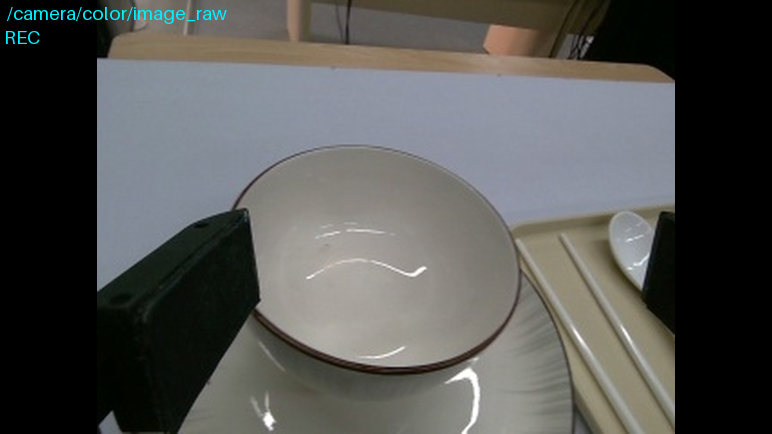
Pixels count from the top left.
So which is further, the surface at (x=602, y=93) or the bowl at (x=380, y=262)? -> The surface at (x=602, y=93)
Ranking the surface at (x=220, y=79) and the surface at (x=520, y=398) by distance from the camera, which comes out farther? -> The surface at (x=220, y=79)
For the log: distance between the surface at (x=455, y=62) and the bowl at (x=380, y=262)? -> 385 millimetres
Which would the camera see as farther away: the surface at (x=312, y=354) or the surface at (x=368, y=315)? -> The surface at (x=368, y=315)
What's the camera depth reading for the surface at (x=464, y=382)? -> 190 millimetres
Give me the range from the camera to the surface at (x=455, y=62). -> 508 millimetres
